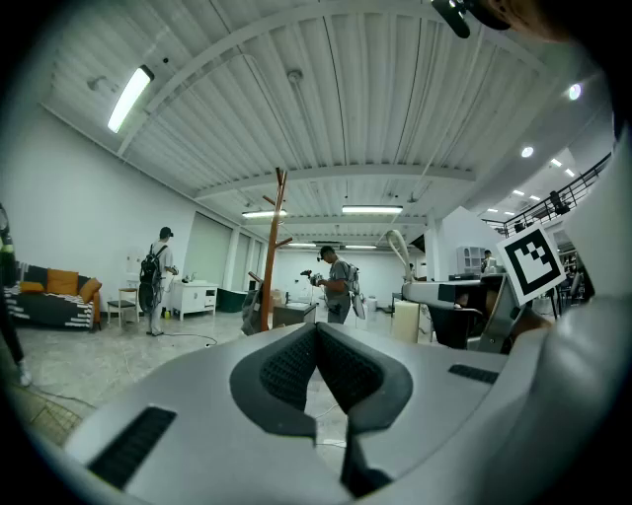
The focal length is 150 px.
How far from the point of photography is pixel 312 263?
6026 millimetres

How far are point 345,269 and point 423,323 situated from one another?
341.6 cm

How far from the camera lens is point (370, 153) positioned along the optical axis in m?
2.094

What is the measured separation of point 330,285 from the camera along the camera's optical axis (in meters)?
2.073

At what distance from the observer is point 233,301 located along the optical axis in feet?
14.347

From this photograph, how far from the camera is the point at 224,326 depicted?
9.861ft

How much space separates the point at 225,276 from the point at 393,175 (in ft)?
18.686

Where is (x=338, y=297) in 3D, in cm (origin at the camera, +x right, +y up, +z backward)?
(31.6, -67.2, -211.8)

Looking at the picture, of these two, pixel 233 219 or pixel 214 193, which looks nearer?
pixel 214 193

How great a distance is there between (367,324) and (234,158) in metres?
5.466

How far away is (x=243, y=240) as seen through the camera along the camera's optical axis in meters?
5.692

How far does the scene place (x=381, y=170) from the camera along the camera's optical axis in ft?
7.391

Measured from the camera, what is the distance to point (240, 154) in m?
2.199

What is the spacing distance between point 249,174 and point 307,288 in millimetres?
4523

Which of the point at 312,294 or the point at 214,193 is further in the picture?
the point at 312,294

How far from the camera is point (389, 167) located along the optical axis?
223.0 centimetres

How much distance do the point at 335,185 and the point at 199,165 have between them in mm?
2885

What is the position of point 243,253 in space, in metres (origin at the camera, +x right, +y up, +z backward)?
(-2.983, -0.100, -5.747)

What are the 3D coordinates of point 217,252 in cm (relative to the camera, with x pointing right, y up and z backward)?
(-335.3, -4.9, -454.4)

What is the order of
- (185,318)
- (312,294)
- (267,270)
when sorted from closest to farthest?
(267,270)
(185,318)
(312,294)

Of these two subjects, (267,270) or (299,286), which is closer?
(267,270)

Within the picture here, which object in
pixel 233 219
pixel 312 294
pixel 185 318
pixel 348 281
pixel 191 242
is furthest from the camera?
pixel 312 294

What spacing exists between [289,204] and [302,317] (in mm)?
3036
